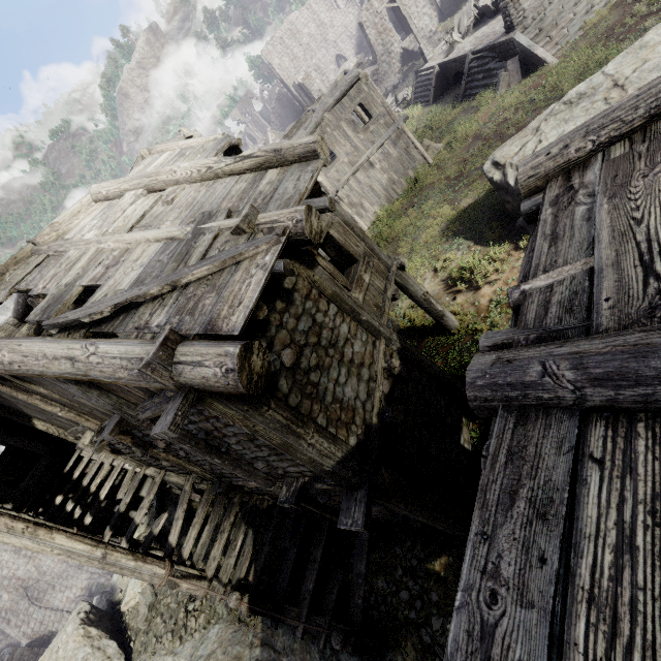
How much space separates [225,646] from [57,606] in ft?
96.4

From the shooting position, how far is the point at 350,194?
17281mm

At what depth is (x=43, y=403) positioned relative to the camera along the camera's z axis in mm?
6410

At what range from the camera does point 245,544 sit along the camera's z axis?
799cm

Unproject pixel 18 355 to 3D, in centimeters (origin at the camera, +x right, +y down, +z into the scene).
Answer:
(-444, 36, 470)

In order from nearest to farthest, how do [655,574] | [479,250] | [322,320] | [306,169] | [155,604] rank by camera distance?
[655,574] < [322,320] < [306,169] < [479,250] < [155,604]

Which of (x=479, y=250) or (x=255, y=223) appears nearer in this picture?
(x=255, y=223)

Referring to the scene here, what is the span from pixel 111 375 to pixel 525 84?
19.8 m

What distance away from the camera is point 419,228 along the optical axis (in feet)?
46.6

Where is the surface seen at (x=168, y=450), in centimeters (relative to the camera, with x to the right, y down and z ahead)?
(-360, 268, 736)

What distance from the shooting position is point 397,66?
3644 centimetres

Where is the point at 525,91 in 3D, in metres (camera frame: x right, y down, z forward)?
(8.62, -10.58, 14.62)

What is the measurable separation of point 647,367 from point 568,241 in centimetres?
129

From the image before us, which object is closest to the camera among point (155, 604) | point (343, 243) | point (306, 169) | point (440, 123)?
point (306, 169)

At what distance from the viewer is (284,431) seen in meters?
4.21

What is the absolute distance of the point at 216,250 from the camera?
4988 mm

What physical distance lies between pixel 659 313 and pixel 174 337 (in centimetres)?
393

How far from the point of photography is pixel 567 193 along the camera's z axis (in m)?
2.62

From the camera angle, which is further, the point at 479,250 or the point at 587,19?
the point at 587,19

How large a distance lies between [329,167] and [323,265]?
12.4 meters

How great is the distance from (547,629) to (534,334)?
1.49m

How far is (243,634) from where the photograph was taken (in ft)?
29.3

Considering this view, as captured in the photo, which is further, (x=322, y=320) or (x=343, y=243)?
(x=343, y=243)
